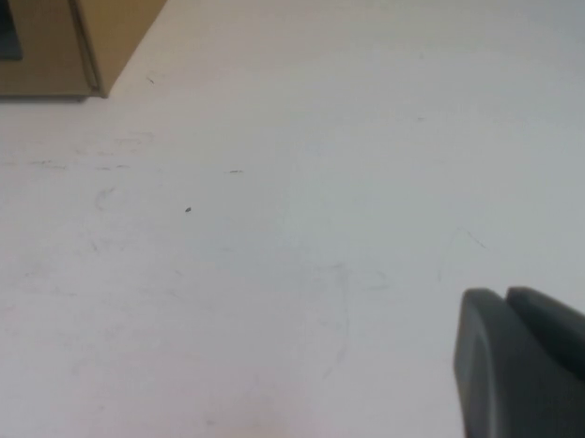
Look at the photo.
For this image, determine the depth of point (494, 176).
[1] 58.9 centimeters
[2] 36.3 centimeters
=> 2
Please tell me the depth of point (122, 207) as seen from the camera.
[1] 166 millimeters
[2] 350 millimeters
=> 2
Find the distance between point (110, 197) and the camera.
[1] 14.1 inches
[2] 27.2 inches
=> 1
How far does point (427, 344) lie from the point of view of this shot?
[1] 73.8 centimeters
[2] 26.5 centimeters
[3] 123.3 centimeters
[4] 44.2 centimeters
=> 2
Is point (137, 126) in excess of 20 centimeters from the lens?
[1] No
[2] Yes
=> 2
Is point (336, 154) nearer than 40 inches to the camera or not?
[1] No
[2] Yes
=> 2
